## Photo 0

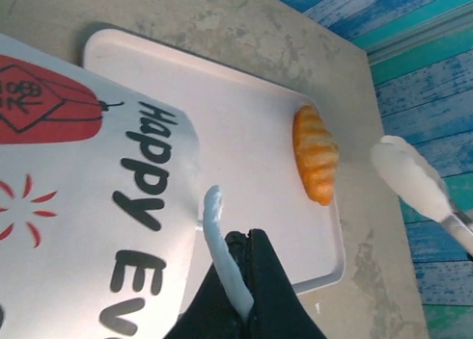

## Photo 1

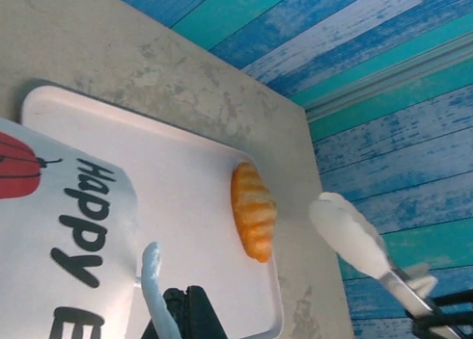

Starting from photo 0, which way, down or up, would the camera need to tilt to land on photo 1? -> up
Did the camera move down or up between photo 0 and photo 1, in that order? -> up
